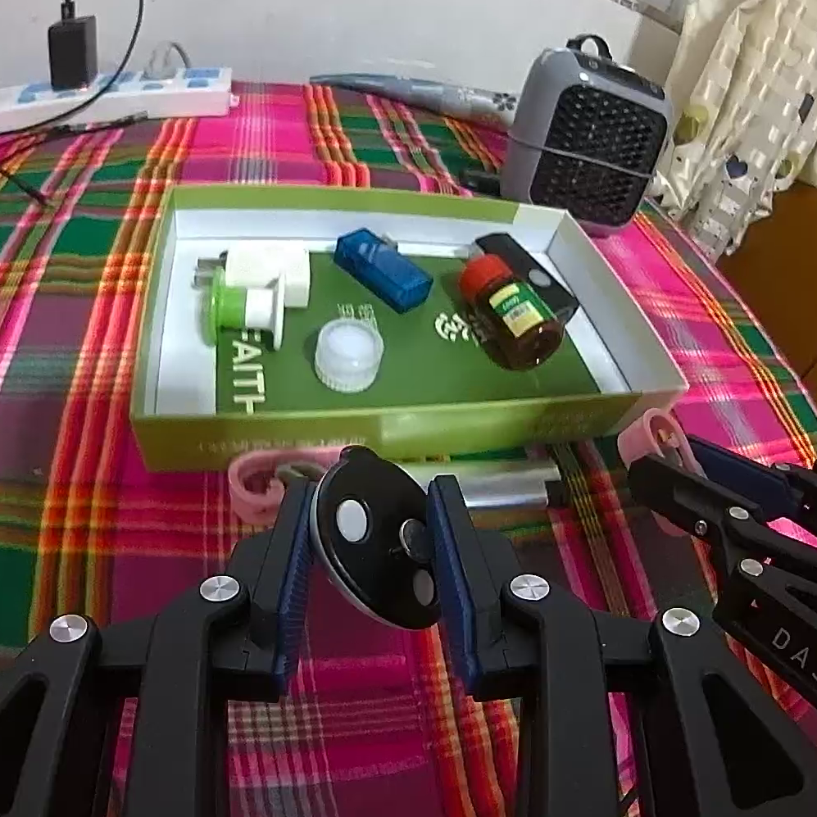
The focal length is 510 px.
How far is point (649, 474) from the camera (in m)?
0.15
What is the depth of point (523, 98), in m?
0.29
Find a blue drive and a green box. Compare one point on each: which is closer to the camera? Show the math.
Blue drive: pixel (366, 256), depth ≈ 25.1 cm
Green box: pixel (179, 431), depth ≈ 15.4 cm
Comparison: 15.4 < 25.1
Closer: green box
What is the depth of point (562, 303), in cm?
24.9
